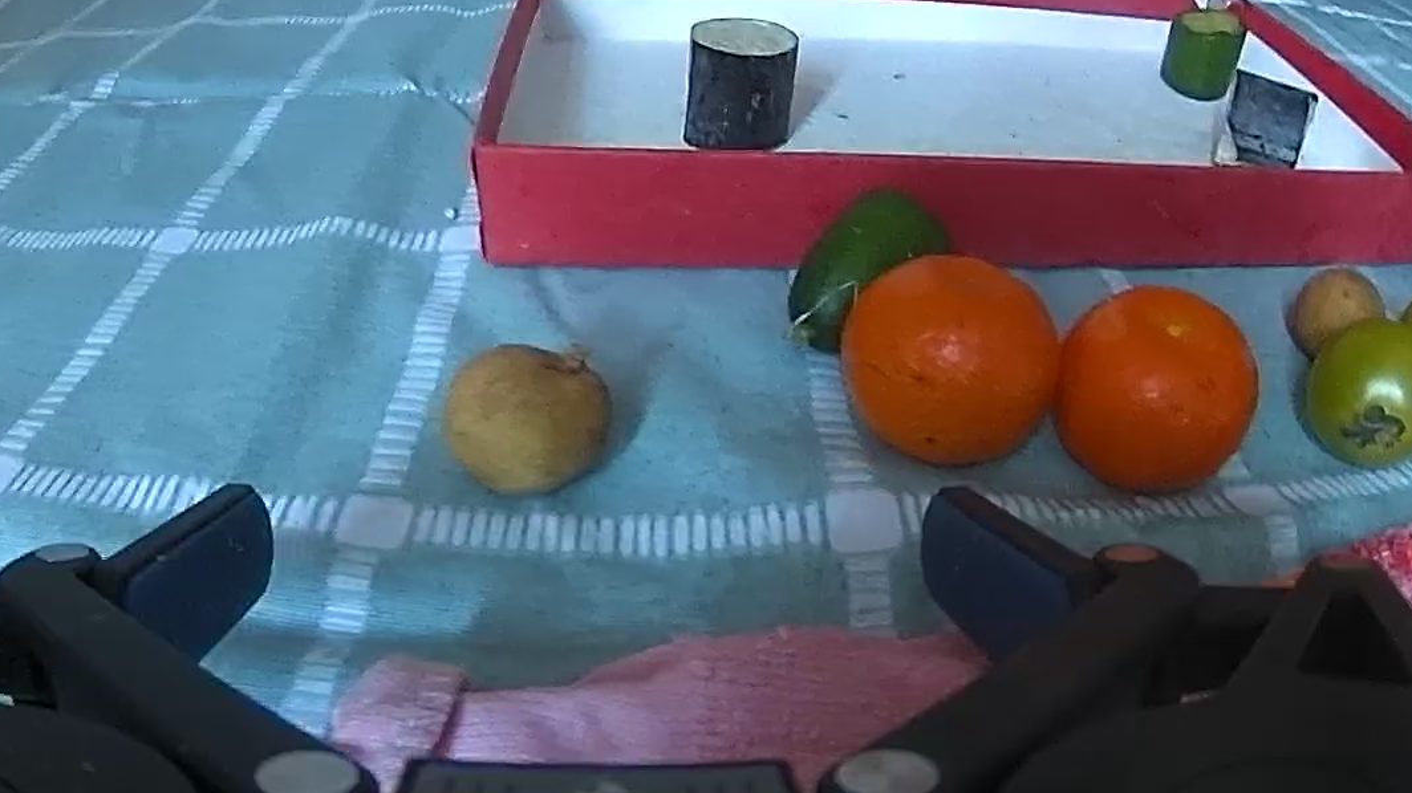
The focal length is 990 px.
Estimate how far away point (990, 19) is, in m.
0.394
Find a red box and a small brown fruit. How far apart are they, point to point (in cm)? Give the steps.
Red box: pixel (650, 207), depth: about 24.0 cm
Small brown fruit: pixel (526, 417), depth: about 17.6 cm
Offset in the image plane: about 4.8 cm
Depth offset = 24.0 - 17.6 = 6.4 cm
Distance = sqrt(offset in the image plane^2 + depth offset^2) = sqrt(4.8^2 + 6.4^2) = 8.0 cm
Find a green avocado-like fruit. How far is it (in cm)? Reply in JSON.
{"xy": [879, 231], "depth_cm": 21.5}
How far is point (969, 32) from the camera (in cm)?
39.6
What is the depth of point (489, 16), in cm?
43.9
